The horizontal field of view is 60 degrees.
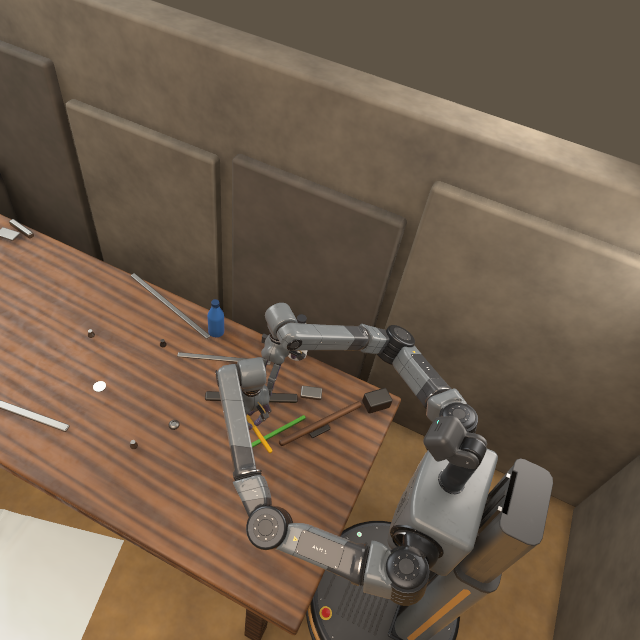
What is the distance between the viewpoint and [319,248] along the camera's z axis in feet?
7.600

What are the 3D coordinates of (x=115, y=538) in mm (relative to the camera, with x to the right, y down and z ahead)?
(-895, 956, 2400)

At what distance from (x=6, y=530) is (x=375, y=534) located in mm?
1586

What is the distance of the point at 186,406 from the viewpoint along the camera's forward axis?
198.1cm

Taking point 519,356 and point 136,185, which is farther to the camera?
point 136,185

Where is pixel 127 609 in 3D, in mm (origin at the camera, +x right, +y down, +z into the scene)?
(-783, 1177, 2230)

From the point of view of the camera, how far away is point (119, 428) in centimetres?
189.5

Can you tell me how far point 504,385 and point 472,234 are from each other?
2.552ft

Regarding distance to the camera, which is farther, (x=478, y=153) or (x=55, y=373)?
(x=55, y=373)

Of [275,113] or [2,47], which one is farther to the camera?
[2,47]

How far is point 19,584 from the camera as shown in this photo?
2.240 metres

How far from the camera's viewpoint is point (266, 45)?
198.9 cm

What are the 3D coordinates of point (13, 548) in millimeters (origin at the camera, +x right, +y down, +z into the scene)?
(-1299, 969, 2325)

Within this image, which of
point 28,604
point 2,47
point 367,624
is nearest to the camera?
point 367,624

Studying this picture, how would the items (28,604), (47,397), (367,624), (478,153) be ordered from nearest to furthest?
(478,153)
(47,397)
(367,624)
(28,604)

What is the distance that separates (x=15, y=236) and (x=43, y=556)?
1378mm

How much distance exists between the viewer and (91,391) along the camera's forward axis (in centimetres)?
197.4

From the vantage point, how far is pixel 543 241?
184.2cm

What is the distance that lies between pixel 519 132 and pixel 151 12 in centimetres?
141.5

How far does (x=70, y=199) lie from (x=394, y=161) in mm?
1817

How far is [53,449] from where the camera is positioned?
5.965 ft

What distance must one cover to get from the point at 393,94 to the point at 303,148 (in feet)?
1.294

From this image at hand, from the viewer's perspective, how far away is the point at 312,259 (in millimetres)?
2379
